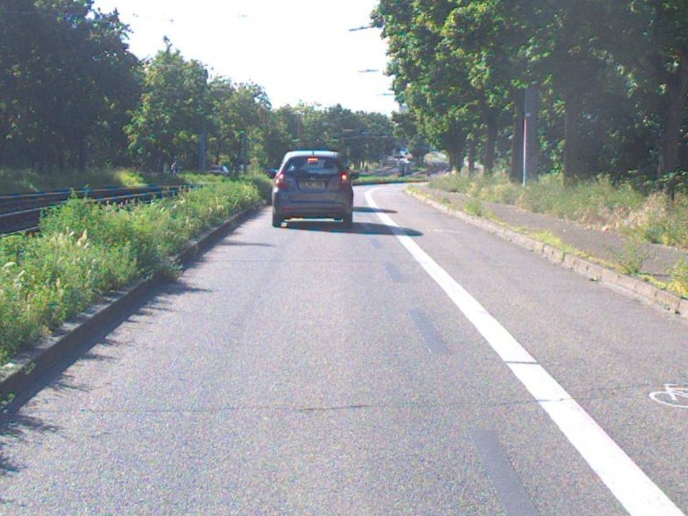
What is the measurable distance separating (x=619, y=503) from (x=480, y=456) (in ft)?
3.20

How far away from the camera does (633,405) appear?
28.9 feet

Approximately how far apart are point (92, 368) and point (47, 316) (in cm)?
111

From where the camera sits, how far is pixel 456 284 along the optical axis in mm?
16355

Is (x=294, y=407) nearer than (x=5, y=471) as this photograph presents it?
No

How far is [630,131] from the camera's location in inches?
2056

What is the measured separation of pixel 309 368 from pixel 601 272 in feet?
31.3

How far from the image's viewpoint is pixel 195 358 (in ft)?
34.1

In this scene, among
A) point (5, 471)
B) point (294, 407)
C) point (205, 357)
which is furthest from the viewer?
point (205, 357)

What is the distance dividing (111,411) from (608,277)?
11.1 m

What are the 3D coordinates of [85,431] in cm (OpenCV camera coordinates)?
(-140, 89, 772)

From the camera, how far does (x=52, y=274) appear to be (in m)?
11.9

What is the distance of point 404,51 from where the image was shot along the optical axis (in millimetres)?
61675

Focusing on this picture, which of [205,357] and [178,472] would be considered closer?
[178,472]

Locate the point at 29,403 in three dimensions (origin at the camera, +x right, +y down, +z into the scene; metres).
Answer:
(-1.86, 0.82, 8.44)

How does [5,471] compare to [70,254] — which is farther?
[70,254]

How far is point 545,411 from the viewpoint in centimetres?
850

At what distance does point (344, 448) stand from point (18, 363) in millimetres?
2429

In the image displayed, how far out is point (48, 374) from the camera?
9.55m

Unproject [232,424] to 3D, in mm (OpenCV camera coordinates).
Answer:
(-613, 877, 7910)

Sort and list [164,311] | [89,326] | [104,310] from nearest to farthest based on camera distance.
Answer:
[89,326] < [104,310] < [164,311]

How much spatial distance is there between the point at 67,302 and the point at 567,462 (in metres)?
5.04

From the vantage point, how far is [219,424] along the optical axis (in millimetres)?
7975
